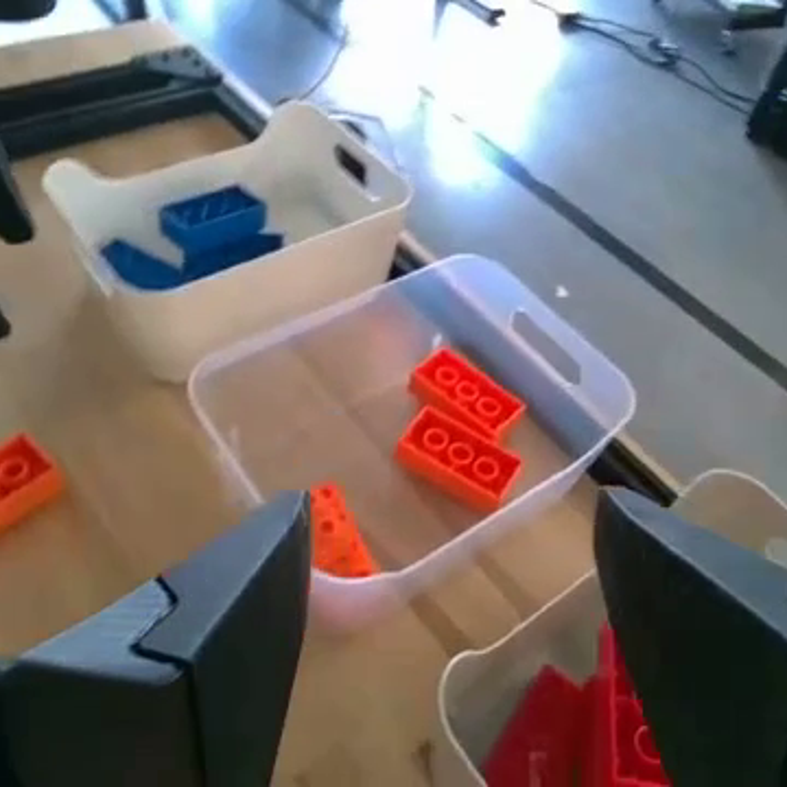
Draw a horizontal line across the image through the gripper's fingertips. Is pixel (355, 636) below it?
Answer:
Yes.
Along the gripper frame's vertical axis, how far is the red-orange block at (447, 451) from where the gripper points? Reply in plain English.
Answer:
Move 115 millimetres down.
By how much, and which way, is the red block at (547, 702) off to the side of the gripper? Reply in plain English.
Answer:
Approximately 57 millimetres to the right.
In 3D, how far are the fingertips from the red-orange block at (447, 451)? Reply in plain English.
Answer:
Looks like 291 millimetres.
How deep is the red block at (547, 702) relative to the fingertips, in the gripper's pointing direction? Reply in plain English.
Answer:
Looks like 151 millimetres.
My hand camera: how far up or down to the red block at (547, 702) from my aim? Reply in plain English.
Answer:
About 184 millimetres down.
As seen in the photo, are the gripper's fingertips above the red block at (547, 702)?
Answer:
Yes.
